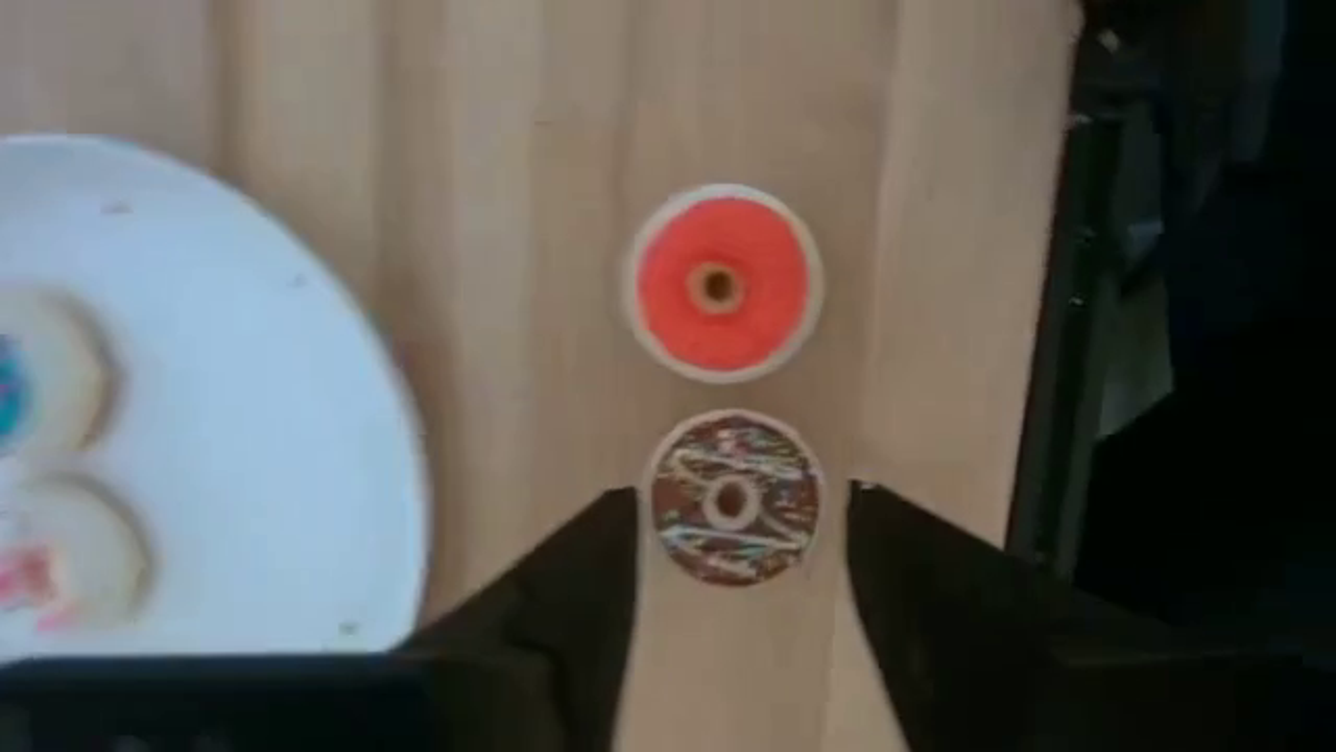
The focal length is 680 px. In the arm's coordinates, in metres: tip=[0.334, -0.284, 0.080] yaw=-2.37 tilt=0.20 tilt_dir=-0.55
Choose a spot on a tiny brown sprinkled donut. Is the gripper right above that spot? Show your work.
Tiny brown sprinkled donut: pixel (731, 502)
Where the gripper would land: (725, 409)
Offset right in the picture ≈ 0.001 m
Offset up in the picture ≈ -0.025 m
Picture right, in the arm's axes = (cos(yaw), sin(yaw)) = (cos(-2.37), sin(-2.37)) = (-0.717, -0.697)
Picture up, in the arm's axes = (-sin(yaw), cos(yaw)) = (0.697, -0.717)
Move = offset right * picture right + offset up * picture up = 0.001 * (-0.717, -0.697) + (-0.025) * (0.697, -0.717) = (-0.018, 0.017) m
New position = tip + move = (0.334, -0.284) + (-0.018, 0.017) = (0.316, -0.267) m
Length of the move = sqrt((-0.018)^2 + 0.017^2) = 0.025 m
Lined up (within 0.02 m)? 0.025 >= 0.02, so no
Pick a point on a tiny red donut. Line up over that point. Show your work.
Tiny red donut: pixel (725, 287)
Where the gripper would land: (725, 409)
Offset right in the picture ≈ 0.000 m
Offset up in the picture ≈ 0.033 m
Picture right, in the arm's axes = (cos(yaw), sin(yaw)) = (cos(-2.37), sin(-2.37)) = (-0.717, -0.697)
Picture up, in the arm's axes = (-sin(yaw), cos(yaw)) = (0.697, -0.717)
Move = offset right * picture right + offset up * picture up = 0.000 * (-0.717, -0.697) + 0.033 * (0.697, -0.717) = (0.023, -0.024) m
New position = tip + move = (0.334, -0.284) + (0.023, -0.024) = (0.357, -0.308) m
Length of the move = sqrt(0.023^2 + (-0.024)^2) = 0.033 m
Lined up before moving (within 0.02 m)? 0.033 >= 0.02, so no
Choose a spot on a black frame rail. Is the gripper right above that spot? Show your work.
Black frame rail: pixel (1055, 356)
Where the gripper would land: (725, 409)
Offset right in the picture ≈ 0.091 m
Offset up in the picture ≈ 0.013 m
Picture right, in the arm's axes = (cos(yaw), sin(yaw)) = (cos(-2.37), sin(-2.37)) = (-0.717, -0.697)
Picture up, in the arm's axes = (-sin(yaw), cos(yaw)) = (0.697, -0.717)
Move = offset right * picture right + offset up * picture up = 0.091 * (-0.717, -0.697) + 0.013 * (0.697, -0.717) = (-0.056, -0.073) m
New position = tip + move = (0.334, -0.284) + (-0.056, -0.073) = (0.278, -0.357) m
Length of the move = sqrt((-0.056)^2 + (-0.073)^2) = 0.092 m
Lined up (within 0.02 m)? 0.092 >= 0.02, so no
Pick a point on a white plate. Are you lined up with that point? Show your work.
White plate: pixel (253, 377)
Where the gripper would land: (725, 409)
Offset right in the picture ≈ -0.129 m
Offset up in the picture ≈ 0.010 m
Picture right, in the arm's axes = (cos(yaw), sin(yaw)) = (cos(-2.37), sin(-2.37)) = (-0.717, -0.697)
Picture up, in the arm's axes = (-sin(yaw), cos(yaw)) = (0.697, -0.717)
Move = offset right * picture right + offset up * picture up = -0.129 * (-0.717, -0.697) + 0.010 * (0.697, -0.717) = (0.099, 0.083) m
New position = tip + move = (0.334, -0.284) + (0.099, 0.083) = (0.433, -0.201) m
Length of the move = sqrt(0.099^2 + 0.083^2) = 0.129 m
Lined up (within 0.02 m)? 0.129 >= 0.02, so no
